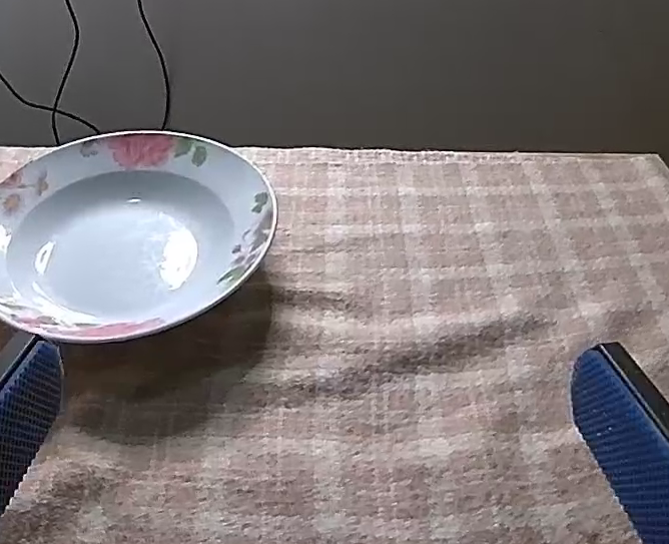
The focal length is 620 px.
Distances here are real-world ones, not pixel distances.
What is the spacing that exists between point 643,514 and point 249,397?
21.7 centimetres

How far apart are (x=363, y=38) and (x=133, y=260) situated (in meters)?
0.441

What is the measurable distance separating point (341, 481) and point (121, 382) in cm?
11.4

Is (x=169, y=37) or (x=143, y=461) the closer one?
(x=143, y=461)

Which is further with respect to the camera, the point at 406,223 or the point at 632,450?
the point at 406,223

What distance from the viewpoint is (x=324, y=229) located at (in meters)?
0.374

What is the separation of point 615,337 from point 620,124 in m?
0.556

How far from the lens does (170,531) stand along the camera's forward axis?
8.95 inches

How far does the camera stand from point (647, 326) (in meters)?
0.317

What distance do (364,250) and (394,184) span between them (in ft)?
0.230

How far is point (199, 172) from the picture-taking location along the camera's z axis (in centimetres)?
37.3

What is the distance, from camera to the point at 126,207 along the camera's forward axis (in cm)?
36.8

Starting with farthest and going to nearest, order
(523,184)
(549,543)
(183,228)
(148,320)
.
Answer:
(523,184)
(183,228)
(148,320)
(549,543)

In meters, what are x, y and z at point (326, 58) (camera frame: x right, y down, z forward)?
(-0.008, -0.244, 0.679)

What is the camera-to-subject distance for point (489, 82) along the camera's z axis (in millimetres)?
710

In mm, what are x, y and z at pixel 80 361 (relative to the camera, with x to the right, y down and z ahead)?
(-125, 48, 289)

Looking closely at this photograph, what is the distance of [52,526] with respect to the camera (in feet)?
0.723

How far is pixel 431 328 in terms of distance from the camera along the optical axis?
12.49 inches

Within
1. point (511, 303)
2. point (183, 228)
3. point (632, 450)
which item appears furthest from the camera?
point (183, 228)

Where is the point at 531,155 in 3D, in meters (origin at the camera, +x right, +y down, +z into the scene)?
(0.148, -0.084, 0.441)

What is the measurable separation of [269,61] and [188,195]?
367 millimetres

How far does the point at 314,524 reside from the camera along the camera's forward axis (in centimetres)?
23.4

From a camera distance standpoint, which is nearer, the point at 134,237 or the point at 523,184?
the point at 134,237
